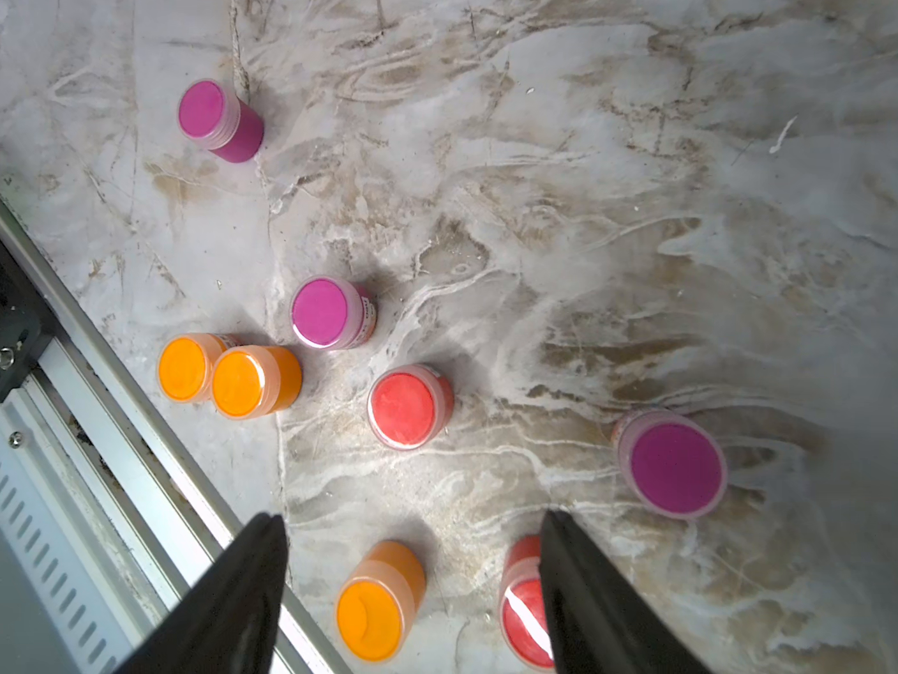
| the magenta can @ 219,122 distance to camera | 22.9 centimetres |
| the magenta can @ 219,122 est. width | 3.2 centimetres |
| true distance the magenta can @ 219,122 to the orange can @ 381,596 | 22.7 centimetres |
